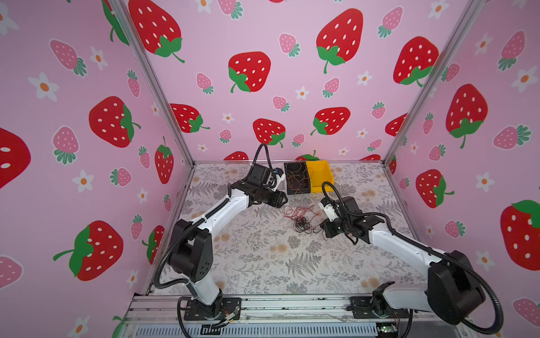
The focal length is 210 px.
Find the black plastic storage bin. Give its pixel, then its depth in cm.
(303, 175), 109.8 cm
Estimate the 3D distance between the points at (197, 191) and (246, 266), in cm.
49.2
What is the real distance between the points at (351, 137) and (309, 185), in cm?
37.7
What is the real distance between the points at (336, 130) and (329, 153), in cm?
16.3
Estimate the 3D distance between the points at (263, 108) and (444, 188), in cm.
86.4
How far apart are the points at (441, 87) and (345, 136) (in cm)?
44.2
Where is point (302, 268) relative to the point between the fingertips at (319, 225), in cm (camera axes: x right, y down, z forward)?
-7.7, 17.4, -2.5
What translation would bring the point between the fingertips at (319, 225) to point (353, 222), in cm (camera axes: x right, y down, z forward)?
6.9, -5.1, -20.3
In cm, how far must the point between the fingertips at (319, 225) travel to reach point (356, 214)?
22.6
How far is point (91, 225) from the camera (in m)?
0.60
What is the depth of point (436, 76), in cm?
86.0
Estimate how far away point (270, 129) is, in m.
1.11
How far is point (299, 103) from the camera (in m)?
0.99
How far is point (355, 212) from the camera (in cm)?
67.8
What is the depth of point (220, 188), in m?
1.12
